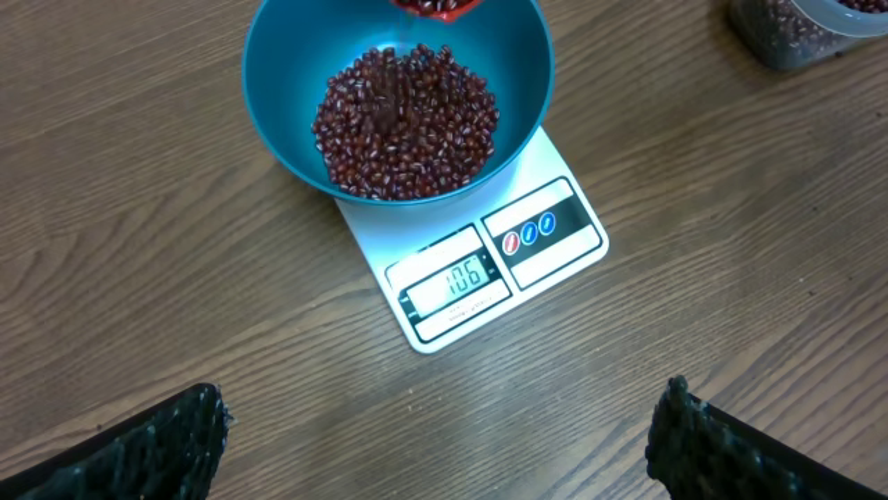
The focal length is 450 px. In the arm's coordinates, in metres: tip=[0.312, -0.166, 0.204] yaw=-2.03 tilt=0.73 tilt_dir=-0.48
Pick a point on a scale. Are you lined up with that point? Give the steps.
Scale: at (555, 228)
Going straight down, the gripper lands at: (436, 388)
Offset right in the image: about 0.079 m
Offset up in the image: about 0.106 m
Image right, in the arm's axes = (cos(yaw), sin(yaw)) = (cos(-2.03), sin(-2.03)) = (-0.443, -0.896)
Image up, in the arm's axes = (-sin(yaw), cos(yaw)) = (0.896, -0.443)
Move = offset right * image right + offset up * image up = 0.079 * (-0.443, -0.896) + 0.106 * (0.896, -0.443) = (0.060, -0.118) m
Target = tip + move = (0.312, -0.166) + (0.060, -0.118) = (0.372, -0.284) m
Distance to move = sqrt(0.060^2 + (-0.118)^2) = 0.132 m
Lined up (within 0.02 m)? 0.132 >= 0.02, so no
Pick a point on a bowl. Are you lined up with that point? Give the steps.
Bowl: at (285, 70)
Going straight down, the gripper lands at: (436, 388)
Offset right in the image: about -0.095 m
Offset up in the image: about 0.184 m
Image right, in the arm's axes = (cos(yaw), sin(yaw)) = (cos(-2.03), sin(-2.03)) = (-0.443, -0.896)
Image up, in the arm's axes = (-sin(yaw), cos(yaw)) = (0.896, -0.443)
Move = offset right * image right + offset up * image up = -0.095 * (-0.443, -0.896) + 0.184 * (0.896, -0.443) = (0.207, 0.004) m
Target = tip + move = (0.312, -0.166) + (0.207, 0.004) = (0.519, -0.162) m
Distance to move = sqrt(0.207^2 + 0.004^2) = 0.207 m
Lined up (within 0.02 m)? 0.207 >= 0.02, so no
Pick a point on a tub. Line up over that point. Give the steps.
Tub: at (791, 28)
Going straight down, the gripper lands at: (436, 388)
Offset right in the image: about 0.249 m
Offset up in the image: about 0.249 m
Image right, in the arm's axes = (cos(yaw), sin(yaw)) = (cos(-2.03), sin(-2.03)) = (-0.443, -0.896)
Image up, in the arm's axes = (-sin(yaw), cos(yaw)) = (0.896, -0.443)
Move = offset right * image right + offset up * image up = 0.249 * (-0.443, -0.896) + 0.249 * (0.896, -0.443) = (0.113, -0.333) m
Target = tip + move = (0.312, -0.166) + (0.113, -0.333) = (0.425, -0.499) m
Distance to move = sqrt(0.113^2 + (-0.333)^2) = 0.352 m
Lined up already (within 0.02 m)? 0.352 >= 0.02, so no
